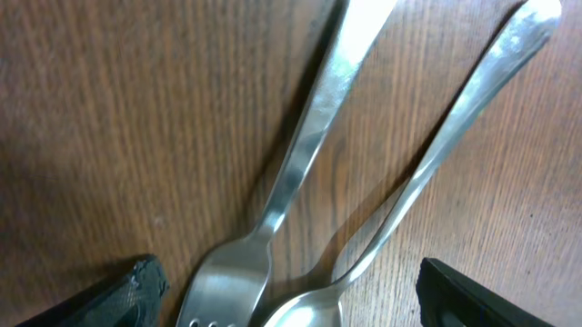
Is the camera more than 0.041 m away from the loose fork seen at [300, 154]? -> Yes.
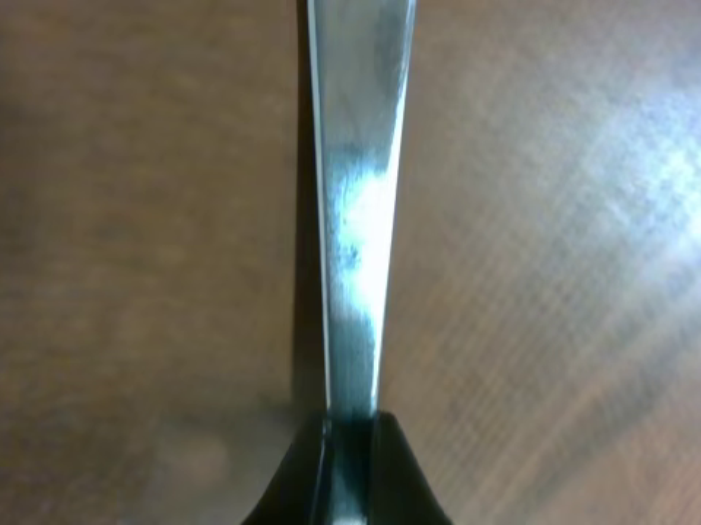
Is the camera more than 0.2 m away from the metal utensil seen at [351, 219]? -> No.
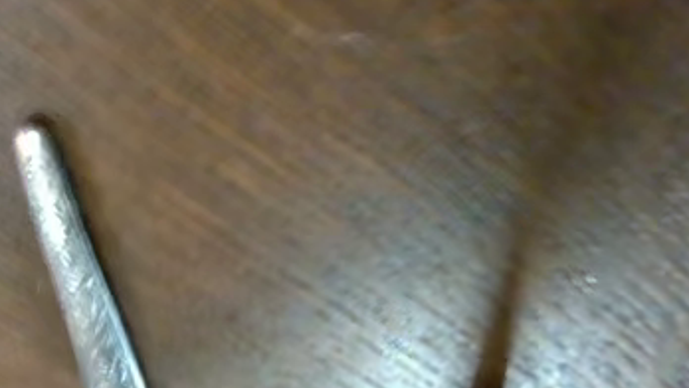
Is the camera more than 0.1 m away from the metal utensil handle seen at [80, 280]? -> No.
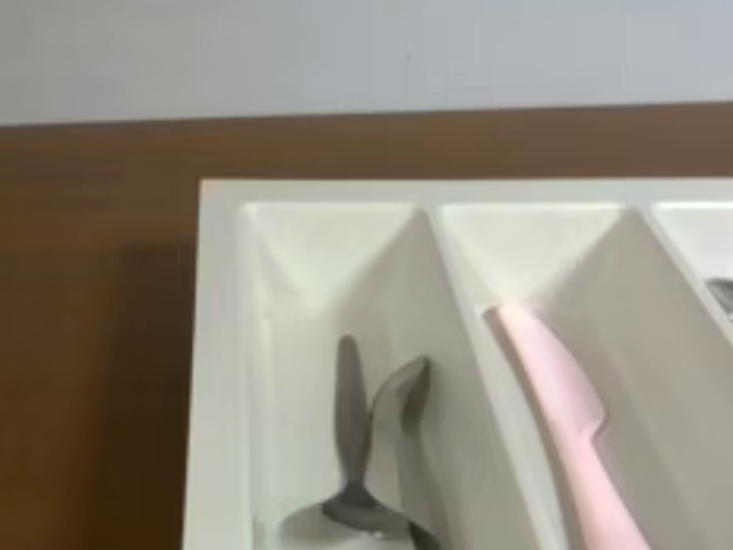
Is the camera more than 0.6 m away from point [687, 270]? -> No.
